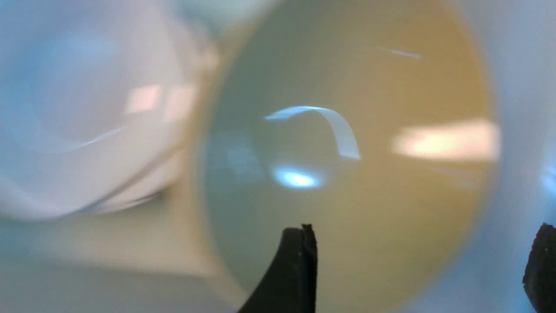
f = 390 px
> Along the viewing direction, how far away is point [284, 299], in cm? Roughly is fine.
Close to 8 centimetres.
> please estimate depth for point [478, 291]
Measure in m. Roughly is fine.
I'd estimate 0.30 metres.
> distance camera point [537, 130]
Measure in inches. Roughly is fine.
Around 12 inches.
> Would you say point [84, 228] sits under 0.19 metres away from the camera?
no
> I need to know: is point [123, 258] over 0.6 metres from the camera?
no
